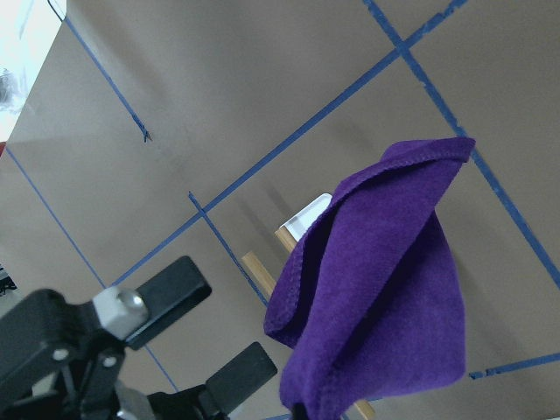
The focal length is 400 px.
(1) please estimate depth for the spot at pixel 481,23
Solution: 39.4 centimeters
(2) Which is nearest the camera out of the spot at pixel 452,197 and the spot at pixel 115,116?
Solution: The spot at pixel 452,197
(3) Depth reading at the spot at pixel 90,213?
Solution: 85.7 centimeters
